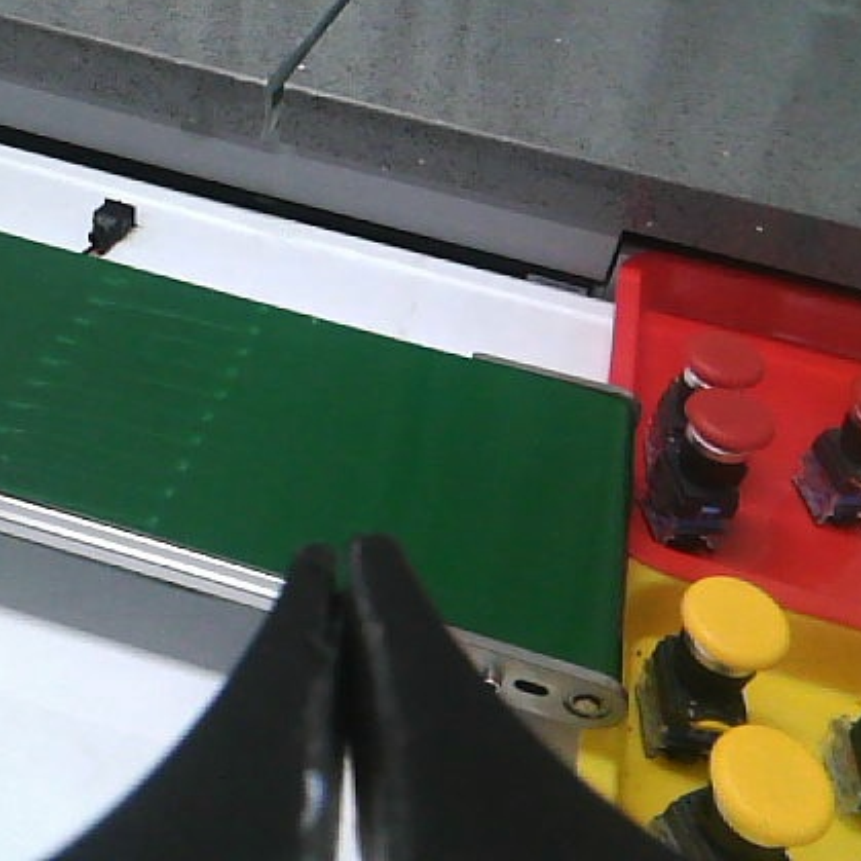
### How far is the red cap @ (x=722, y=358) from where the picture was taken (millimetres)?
approx. 475 millimetres

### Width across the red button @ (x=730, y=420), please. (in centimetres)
approx. 3.6 centimetres

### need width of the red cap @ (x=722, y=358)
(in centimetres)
approx. 3.5 centimetres

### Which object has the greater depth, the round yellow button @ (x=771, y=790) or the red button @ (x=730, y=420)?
the red button

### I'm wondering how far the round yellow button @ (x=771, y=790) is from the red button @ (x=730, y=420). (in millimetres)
approx. 169 millimetres

